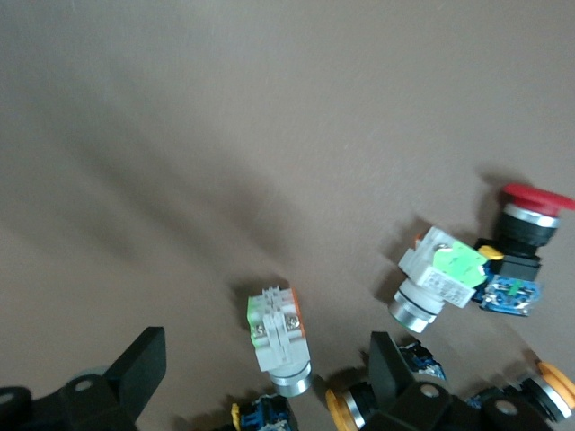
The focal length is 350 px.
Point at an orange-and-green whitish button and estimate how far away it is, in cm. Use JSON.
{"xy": [278, 337], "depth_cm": 19.5}
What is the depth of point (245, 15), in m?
0.18
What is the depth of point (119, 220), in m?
0.21
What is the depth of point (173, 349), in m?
0.23
